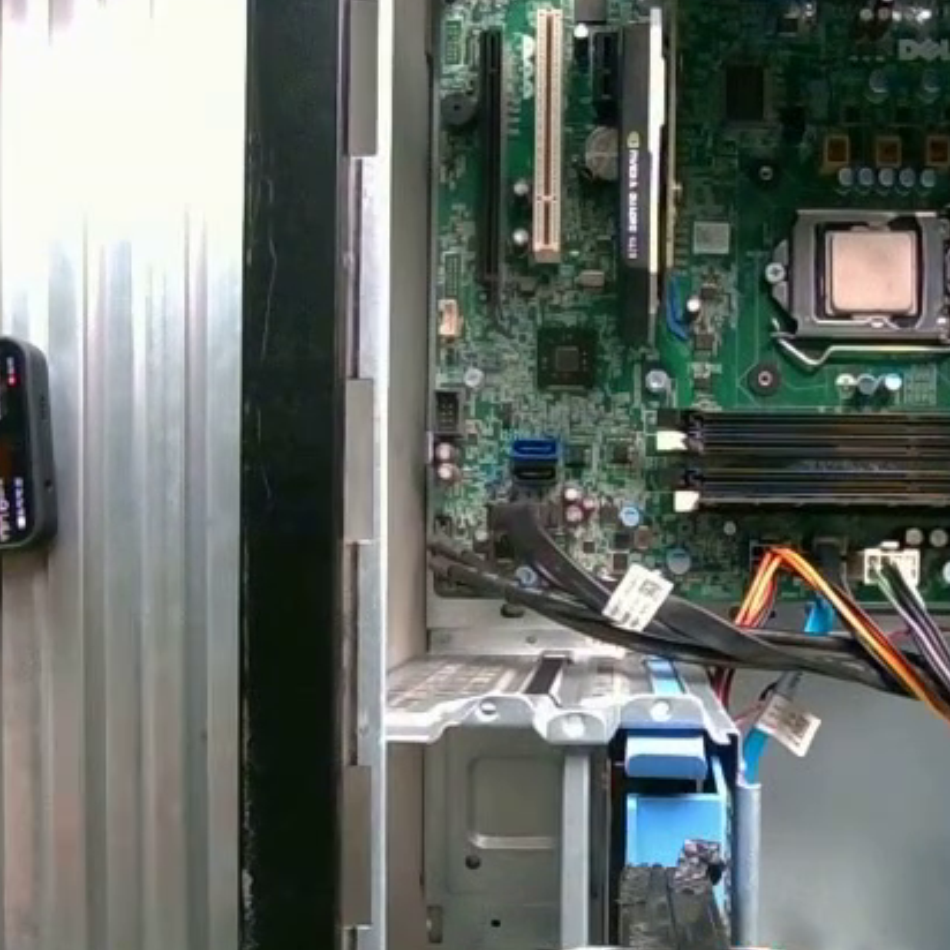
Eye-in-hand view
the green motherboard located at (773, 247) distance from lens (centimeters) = 32.9
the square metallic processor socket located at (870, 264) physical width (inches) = 1.3
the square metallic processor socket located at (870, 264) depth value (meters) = 0.324
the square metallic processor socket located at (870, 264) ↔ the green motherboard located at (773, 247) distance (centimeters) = 3.5
